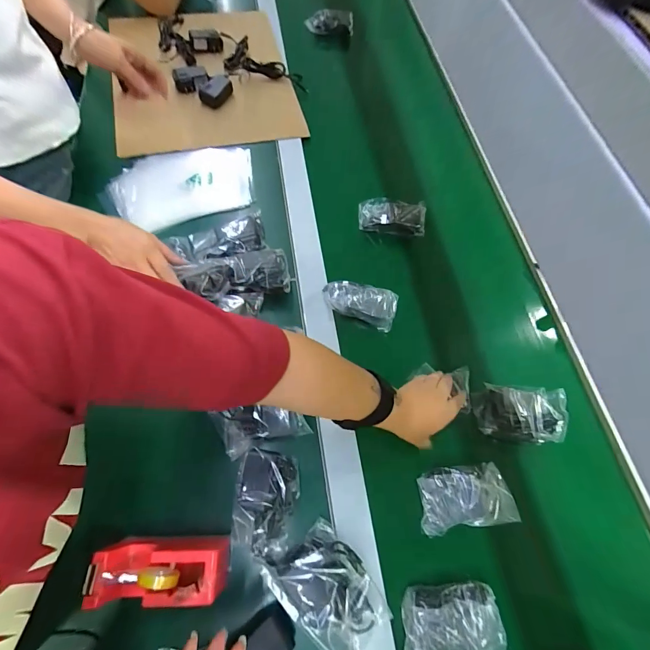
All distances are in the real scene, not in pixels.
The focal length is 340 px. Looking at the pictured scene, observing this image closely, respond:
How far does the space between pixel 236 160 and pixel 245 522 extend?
2.113ft

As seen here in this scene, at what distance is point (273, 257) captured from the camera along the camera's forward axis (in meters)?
0.56

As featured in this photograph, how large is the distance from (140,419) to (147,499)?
11.2cm

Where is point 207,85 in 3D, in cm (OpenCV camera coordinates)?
(-25.7, -52.4, 74.4)

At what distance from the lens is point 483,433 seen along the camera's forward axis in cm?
52.2

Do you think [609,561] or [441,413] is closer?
[441,413]

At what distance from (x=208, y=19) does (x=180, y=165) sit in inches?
20.23

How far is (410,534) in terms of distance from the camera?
51.1 cm

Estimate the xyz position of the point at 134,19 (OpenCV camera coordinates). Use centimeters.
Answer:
(-50.4, -81.0, 90.2)

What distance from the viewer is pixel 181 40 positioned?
2.732 ft

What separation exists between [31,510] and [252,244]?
0.46 meters

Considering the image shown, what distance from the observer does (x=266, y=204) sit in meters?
0.81

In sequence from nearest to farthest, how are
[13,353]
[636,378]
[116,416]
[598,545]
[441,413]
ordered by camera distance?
1. [13,353]
2. [441,413]
3. [116,416]
4. [598,545]
5. [636,378]

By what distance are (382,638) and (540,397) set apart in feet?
1.31

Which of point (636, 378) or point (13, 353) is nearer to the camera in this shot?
point (13, 353)

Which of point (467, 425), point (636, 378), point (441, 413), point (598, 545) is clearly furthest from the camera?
point (636, 378)

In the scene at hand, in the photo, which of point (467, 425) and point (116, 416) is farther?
point (467, 425)

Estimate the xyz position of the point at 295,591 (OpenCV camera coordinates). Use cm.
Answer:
(-3.3, 30.2, 38.6)

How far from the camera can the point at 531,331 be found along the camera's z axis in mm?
1066

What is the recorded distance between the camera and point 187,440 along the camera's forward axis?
0.53 metres

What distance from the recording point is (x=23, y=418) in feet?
0.57

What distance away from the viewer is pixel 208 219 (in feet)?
2.06

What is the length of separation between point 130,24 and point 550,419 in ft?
4.39
